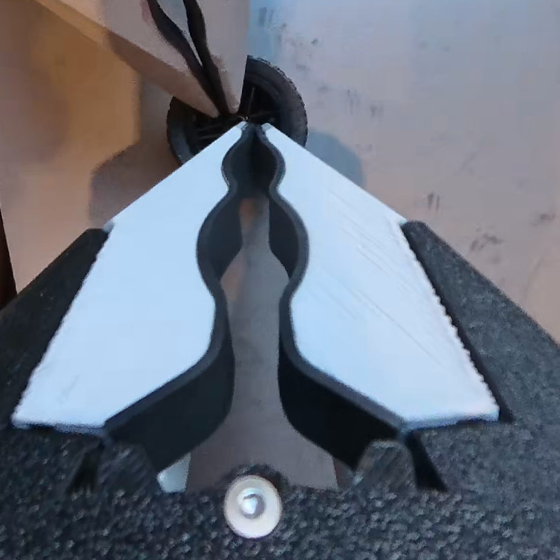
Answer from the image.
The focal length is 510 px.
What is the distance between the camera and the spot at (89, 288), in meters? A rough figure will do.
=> 0.08 meters
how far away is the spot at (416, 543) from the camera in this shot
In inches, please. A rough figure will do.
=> 2 inches
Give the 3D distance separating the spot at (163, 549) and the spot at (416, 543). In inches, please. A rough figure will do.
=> 1 inch
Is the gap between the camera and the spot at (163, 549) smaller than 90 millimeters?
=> Yes
